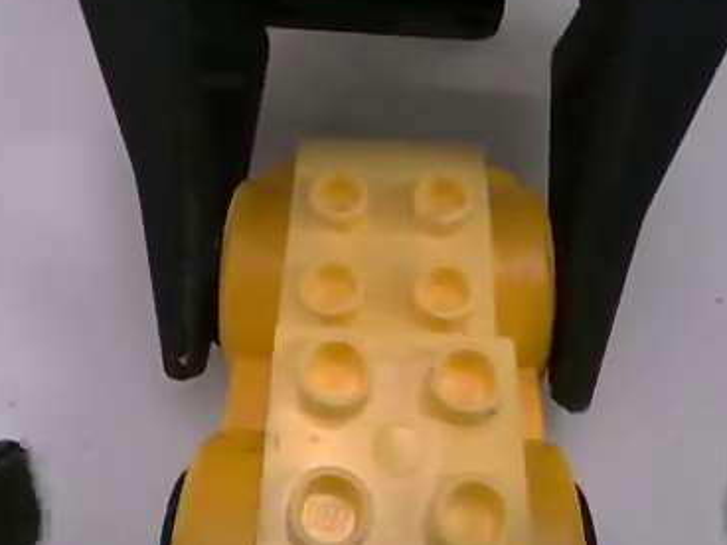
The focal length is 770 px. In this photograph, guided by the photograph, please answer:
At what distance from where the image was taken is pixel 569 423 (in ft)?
0.481

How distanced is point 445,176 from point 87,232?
85mm

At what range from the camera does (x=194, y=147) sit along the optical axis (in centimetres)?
12.0

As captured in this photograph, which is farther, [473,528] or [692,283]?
[692,283]

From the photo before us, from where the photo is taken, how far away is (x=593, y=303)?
122mm

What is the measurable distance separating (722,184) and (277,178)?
4.12 inches

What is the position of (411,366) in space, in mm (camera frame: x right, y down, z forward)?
(7, 13, 110)

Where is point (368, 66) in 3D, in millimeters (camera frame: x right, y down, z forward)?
(1, -52, 191)

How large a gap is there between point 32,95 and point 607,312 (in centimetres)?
14.4

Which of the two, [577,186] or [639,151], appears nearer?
[639,151]

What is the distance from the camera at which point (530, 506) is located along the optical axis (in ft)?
0.344

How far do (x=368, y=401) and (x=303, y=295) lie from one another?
0.018 m

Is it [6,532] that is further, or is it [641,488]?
[641,488]

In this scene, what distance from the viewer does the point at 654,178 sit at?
0.370 ft

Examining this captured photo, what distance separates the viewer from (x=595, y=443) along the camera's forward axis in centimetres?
14.5

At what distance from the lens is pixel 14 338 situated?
0.156 metres

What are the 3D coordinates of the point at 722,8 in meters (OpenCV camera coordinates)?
(0.050, -0.037, 0.103)

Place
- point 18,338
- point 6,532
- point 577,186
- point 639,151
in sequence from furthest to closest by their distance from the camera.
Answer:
point 18,338, point 577,186, point 639,151, point 6,532

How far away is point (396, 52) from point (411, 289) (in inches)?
3.86

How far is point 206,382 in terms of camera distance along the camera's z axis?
151 millimetres

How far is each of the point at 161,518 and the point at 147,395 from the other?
0.023 meters

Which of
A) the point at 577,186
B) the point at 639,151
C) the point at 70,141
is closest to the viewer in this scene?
the point at 639,151

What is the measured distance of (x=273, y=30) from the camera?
197 mm
